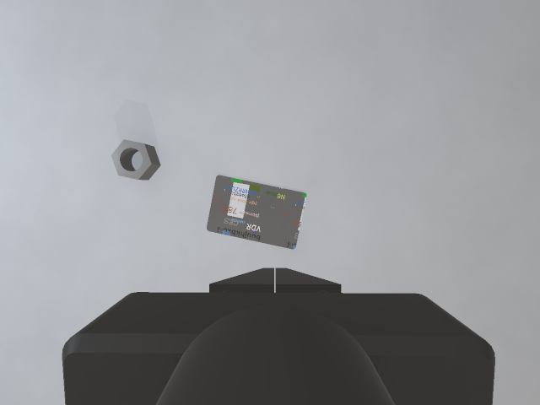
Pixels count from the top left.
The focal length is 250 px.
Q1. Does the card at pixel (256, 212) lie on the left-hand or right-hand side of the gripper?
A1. Left

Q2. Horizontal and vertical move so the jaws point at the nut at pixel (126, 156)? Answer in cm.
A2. 13.5 centimeters to the left and 7.6 centimeters up

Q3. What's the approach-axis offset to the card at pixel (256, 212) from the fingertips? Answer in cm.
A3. 9.1 centimeters

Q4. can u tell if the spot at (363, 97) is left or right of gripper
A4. Right

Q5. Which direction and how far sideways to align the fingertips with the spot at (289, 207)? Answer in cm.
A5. 1.4 centimeters to the right

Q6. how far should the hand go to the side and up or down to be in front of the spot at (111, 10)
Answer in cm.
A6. 14.9 centimeters to the left and 20.8 centimeters up

